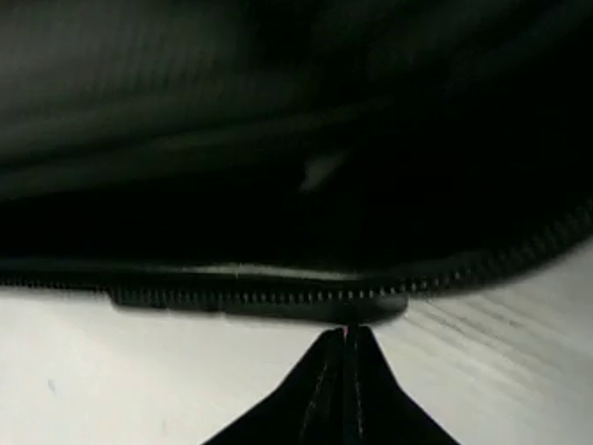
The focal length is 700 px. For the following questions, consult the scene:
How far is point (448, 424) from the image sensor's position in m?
0.221

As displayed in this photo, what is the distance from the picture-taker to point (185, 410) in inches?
11.30

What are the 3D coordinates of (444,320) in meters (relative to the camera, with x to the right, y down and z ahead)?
(0.048, 0.031, 0.221)

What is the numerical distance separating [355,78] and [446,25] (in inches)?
1.28

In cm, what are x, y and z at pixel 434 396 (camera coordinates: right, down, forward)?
(4.5, 5.7, 22.4)

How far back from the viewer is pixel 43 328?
13.22 inches

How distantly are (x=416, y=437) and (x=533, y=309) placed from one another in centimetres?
13.2

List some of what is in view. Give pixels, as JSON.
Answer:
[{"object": "luggage", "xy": [244, 0]}]

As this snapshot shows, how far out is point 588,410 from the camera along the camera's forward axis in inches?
7.71

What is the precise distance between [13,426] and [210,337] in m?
0.138

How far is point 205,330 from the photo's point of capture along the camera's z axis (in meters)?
0.280

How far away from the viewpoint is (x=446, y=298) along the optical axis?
0.218 meters

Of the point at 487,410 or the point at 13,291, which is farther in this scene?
the point at 13,291

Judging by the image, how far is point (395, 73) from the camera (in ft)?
0.720

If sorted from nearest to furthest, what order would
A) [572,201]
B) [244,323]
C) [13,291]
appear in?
1. [572,201]
2. [244,323]
3. [13,291]

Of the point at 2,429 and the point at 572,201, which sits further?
the point at 2,429

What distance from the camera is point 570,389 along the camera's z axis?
199 mm

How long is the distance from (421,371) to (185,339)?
103 mm
